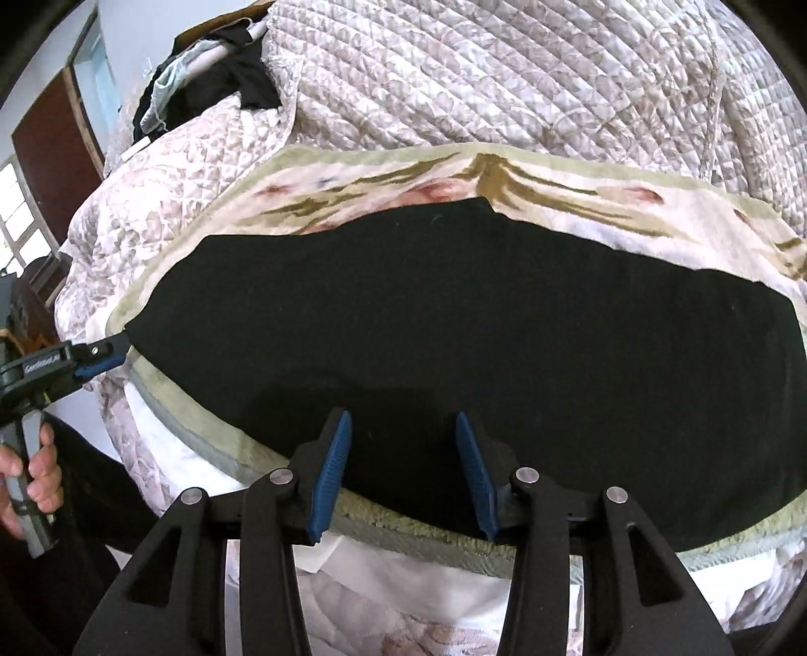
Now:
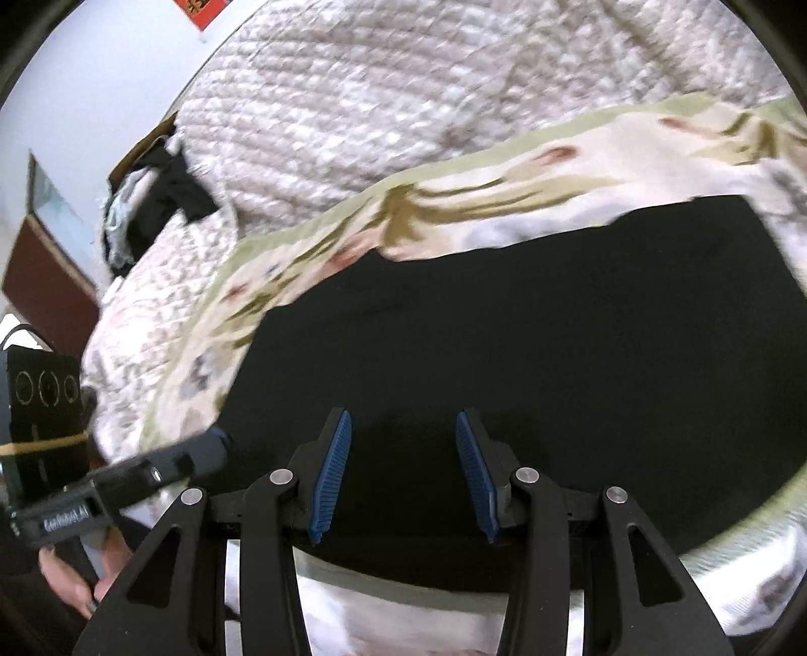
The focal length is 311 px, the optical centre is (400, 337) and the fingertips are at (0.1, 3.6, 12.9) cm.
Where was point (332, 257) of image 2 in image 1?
[416, 188]
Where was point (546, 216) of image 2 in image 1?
[640, 240]
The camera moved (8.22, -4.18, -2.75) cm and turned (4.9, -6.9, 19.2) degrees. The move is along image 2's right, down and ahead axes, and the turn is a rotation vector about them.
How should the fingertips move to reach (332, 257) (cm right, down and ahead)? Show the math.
In image 1: (416, 188)
Lens distortion: small
Without the rotation = (416, 188) rotated by (-4.9, 6.9, -19.2) degrees = (408, 215)
Disparity in x = 408 − 332 = 76 px
Pixels from centre = 408 − 400 = 8 px
Depth = (focal length × move right − pixels from centre × move ahead) ÷ disparity = (311 × 8.22 − 8 × (-2.75)) ÷ 76 = (2556.42 − (-22)) ÷ 76 = 2578.42 ÷ 76 = 33.9 cm
Right of the camera ≈ -7.8 cm
Down from the camera ≈ -9.2 cm
From the fingertips = (right, down, depth) − fingertips = (-7.8, -9.2, 33.9) − (0.1, 3.6, 12.9) = (-7.9, -12.8, 21.0) cm
Would the fingertips close on that exact spot? no
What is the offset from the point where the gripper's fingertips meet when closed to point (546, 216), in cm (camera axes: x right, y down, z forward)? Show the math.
In image 1: (640, 240)
Lens distortion: too large to triangulate
Depth by eye ≈ 21.8 cm
Right of the camera ≈ 11.8 cm
Down from the camera ≈ -9.9 cm
From the fingertips = (right, down, depth) − fingertips = (11.8, -9.9, 21.8) − (0.1, 3.6, 12.9) = (11.7, -13.5, 8.9) cm
Would the fingertips close on that exact spot? no
